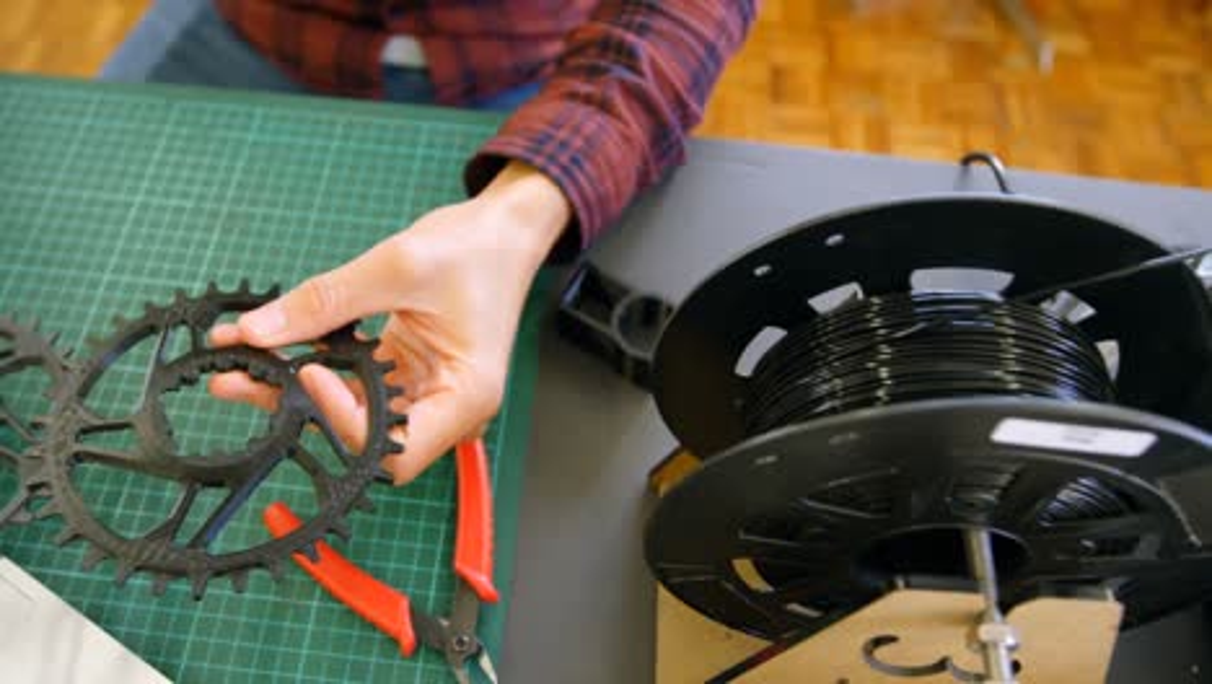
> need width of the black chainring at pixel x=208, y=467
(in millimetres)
133 millimeters
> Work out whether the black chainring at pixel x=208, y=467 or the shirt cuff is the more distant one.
the shirt cuff
